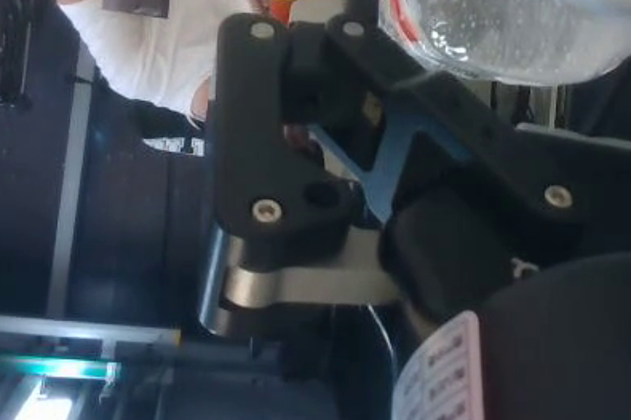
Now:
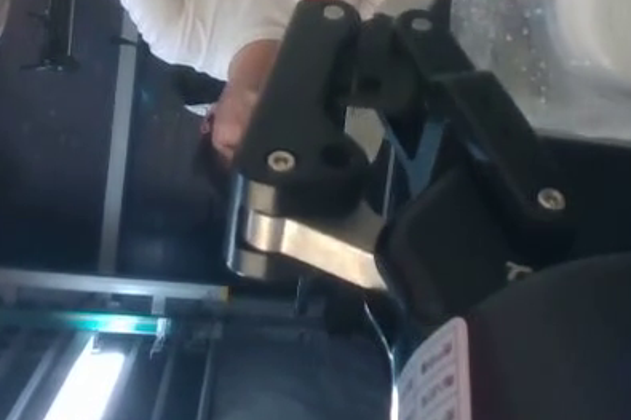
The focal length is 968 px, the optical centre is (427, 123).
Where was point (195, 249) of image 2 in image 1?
[147, 292]
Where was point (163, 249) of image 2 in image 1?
[115, 293]
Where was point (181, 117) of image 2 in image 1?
[136, 156]
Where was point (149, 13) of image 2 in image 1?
[108, 45]
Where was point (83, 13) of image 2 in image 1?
[38, 51]
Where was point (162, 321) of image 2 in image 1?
[111, 366]
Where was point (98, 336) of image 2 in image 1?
[45, 381]
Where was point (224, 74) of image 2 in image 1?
[187, 107]
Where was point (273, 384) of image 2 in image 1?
out of view
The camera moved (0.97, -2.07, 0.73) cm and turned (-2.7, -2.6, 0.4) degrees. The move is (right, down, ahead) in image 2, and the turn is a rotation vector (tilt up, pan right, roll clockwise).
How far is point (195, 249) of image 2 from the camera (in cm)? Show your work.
Same point in image 1: (147, 292)
Lens distortion: small
With the camera's turn undone = (147, 292) rotated by (2.7, 2.6, -0.4) degrees = (197, 245)
Parallax in y = 245 - 249 = -4 px, too small to triangulate
Depth ≈ 453.7 cm
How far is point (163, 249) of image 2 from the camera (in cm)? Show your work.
Same point in image 1: (115, 293)
Lens distortion: small
With the camera's turn undone = (115, 293) rotated by (2.7, 2.6, -0.4) degrees = (166, 246)
Parallax in x = 166 - 163 = 3 px, too small to triangulate
Depth ≈ 449.3 cm
